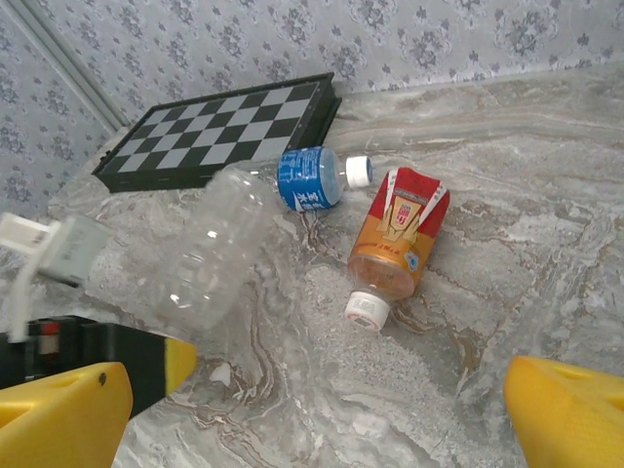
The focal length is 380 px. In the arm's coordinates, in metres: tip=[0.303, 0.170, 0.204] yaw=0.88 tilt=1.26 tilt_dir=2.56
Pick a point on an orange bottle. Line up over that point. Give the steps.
Orange bottle: pixel (395, 239)
Spot straight below the gripper: below the picture
Offset right in the picture ≈ 0.021 m
Offset up in the picture ≈ 0.157 m
Picture right, in the arm's axes = (cos(yaw), sin(yaw)) = (cos(0.88), sin(0.88)) = (0.637, 0.771)
Picture up, in the arm's axes = (-sin(yaw), cos(yaw)) = (-0.771, 0.637)
Move = offset right · picture right + offset up · picture up = 0.021 · (0.637, 0.771) + 0.157 · (-0.771, 0.637) = (-0.108, 0.116) m
New position = tip + move = (0.303, 0.170) + (-0.108, 0.116) = (0.195, 0.286) m
Length of the move = √((-0.108)² + 0.116²) = 0.158 m
Lined up already (within 0.02 m)? 0.158 ≥ 0.02, so no
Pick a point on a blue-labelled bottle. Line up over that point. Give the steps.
Blue-labelled bottle: pixel (307, 179)
Spot straight below the gripper: below the picture
Offset right in the picture ≈ -0.048 m
Offset up in the picture ≈ 0.260 m
Picture right, in the arm's axes = (cos(yaw), sin(yaw)) = (cos(0.88), sin(0.88)) = (0.637, 0.771)
Picture up, in the arm's axes = (-sin(yaw), cos(yaw)) = (-0.771, 0.637)
Move = offset right · picture right + offset up · picture up = -0.048 · (0.637, 0.771) + 0.260 · (-0.771, 0.637) = (-0.231, 0.129) m
New position = tip + move = (0.303, 0.170) + (-0.231, 0.129) = (0.072, 0.299) m
Length of the move = √((-0.231)² + 0.129²) = 0.265 m
Lined up already (within 0.02 m)? 0.265 ≥ 0.02, so no
